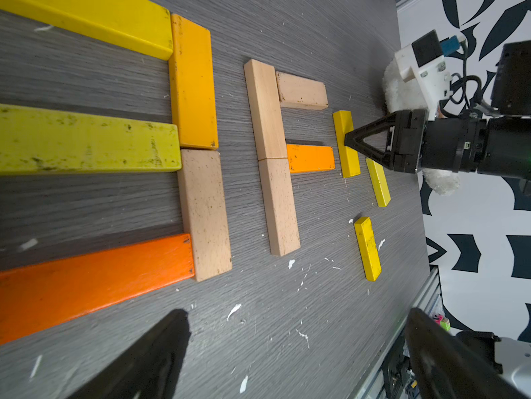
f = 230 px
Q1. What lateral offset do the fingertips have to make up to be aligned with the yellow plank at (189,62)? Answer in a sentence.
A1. The lateral move that lines the hand up with the yellow plank at (189,62) is 76 mm to the left.

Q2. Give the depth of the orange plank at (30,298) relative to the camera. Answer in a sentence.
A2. The image puts the orange plank at (30,298) at a depth of 105 mm.

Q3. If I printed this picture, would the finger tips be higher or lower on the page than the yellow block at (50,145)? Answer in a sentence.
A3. In the picture, the finger tips appear lower than the yellow block at (50,145).

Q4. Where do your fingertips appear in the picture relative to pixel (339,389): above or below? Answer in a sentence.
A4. The fingertips appear above pixel (339,389) in the picture.

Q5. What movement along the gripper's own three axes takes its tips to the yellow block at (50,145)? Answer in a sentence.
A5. From the current fingertip position, the yellow block at (50,145) is reached by moving 121 mm to the left, 58 mm up and 50 mm forward.

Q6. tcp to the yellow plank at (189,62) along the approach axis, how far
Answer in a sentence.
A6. Along the tool axis, the yellow plank at (189,62) sits beyond the tool tip by 130 mm.

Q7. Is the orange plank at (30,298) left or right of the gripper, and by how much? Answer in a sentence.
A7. The lateral move that lines the hand up with the orange plank at (30,298) is 121 mm to the left.

